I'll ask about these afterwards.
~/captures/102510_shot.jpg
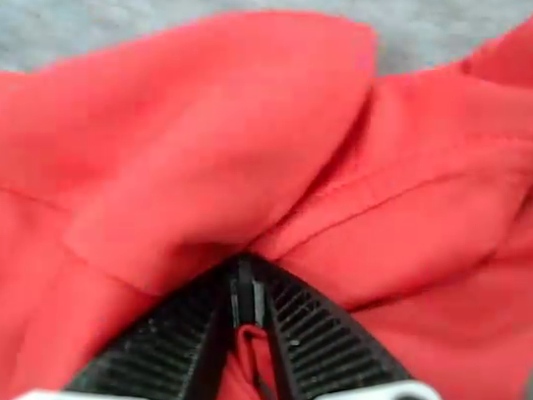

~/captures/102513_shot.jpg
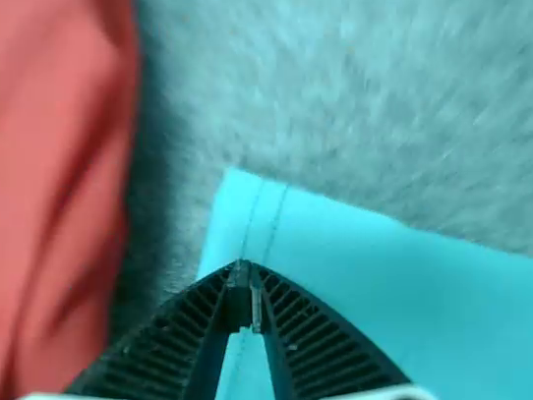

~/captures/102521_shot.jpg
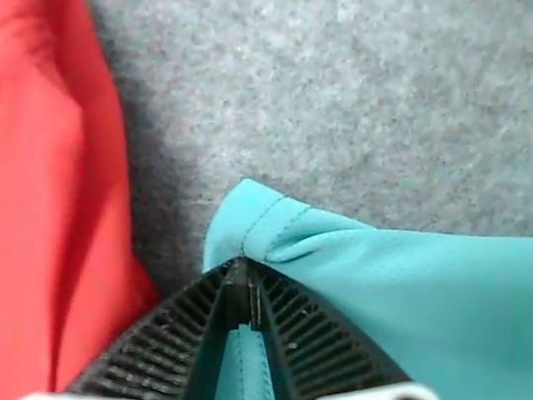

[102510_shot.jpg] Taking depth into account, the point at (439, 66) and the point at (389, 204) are five centimetres apart.
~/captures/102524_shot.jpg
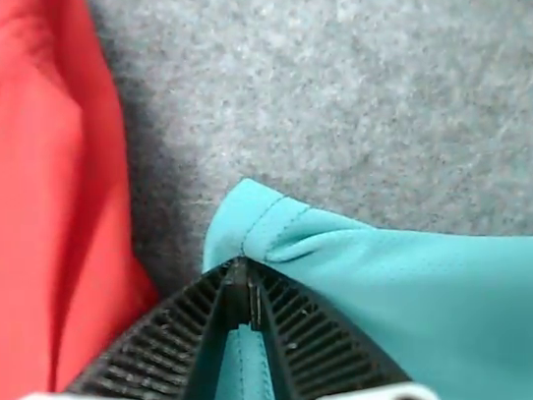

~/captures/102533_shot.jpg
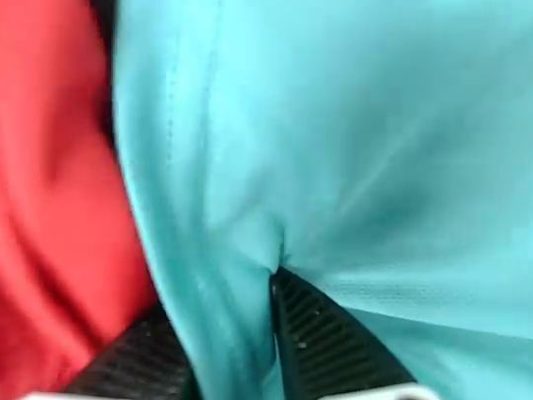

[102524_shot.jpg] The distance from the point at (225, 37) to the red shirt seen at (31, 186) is six centimetres.
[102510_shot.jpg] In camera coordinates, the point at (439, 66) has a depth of fourteen centimetres.
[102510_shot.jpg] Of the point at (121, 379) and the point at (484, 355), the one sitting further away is the point at (484, 355).
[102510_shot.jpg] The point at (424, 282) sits twelve centimetres from the camera.
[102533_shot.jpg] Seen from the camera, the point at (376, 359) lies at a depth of eight centimetres.
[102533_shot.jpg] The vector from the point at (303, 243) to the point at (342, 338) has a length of three centimetres.
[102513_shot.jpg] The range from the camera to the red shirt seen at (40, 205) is twelve centimetres.
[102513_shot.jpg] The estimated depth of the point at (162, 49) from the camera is fourteen centimetres.
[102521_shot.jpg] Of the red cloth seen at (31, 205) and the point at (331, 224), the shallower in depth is the red cloth seen at (31, 205).
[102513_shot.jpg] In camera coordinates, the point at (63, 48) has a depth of eleven centimetres.
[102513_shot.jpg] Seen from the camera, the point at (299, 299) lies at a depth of eleven centimetres.
